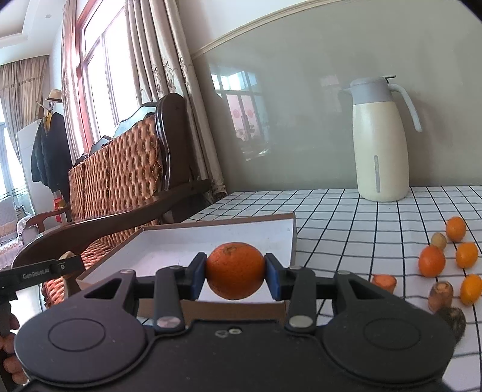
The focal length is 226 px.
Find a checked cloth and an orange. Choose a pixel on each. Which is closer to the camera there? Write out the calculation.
Checked cloth: at (346, 217), depth ≈ 40.7 cm
Orange: at (235, 275), depth ≈ 11.0 cm
Compare the depths: 11.0 < 40.7
Answer: orange
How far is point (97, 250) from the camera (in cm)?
83.6
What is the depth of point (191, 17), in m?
0.675
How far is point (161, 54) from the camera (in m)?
0.720
